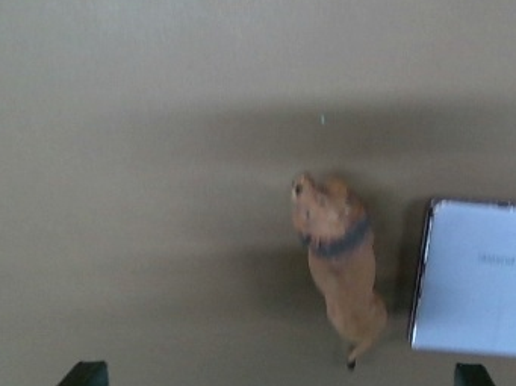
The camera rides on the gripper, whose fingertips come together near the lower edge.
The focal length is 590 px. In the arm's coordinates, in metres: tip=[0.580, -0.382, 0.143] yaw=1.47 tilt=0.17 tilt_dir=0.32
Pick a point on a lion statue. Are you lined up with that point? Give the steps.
Lion statue: pixel (338, 267)
Where the gripper would land: (279, 205)
Error right in the picture ≈ 0.026 m
Error up in the picture ≈ -0.014 m
Picture right, in the arm's axes = (cos(yaw), sin(yaw)) = (cos(1.47), sin(1.47)) = (0.101, 0.995)
Picture up, in the arm's axes = (-sin(yaw), cos(yaw)) = (-0.995, 0.101)
Move = error right · picture right + error up · picture up = 0.026 · (0.101, 0.995) + (-0.014) · (-0.995, 0.101) = (0.017, 0.024) m
Goal = tip + move = (0.580, -0.382) + (0.017, 0.024) = (0.597, -0.358) m
Distance to move = √(0.017² + 0.024²) = 0.029 m
Lined up (within 0.02 m)? 0.029 ≥ 0.02, so no
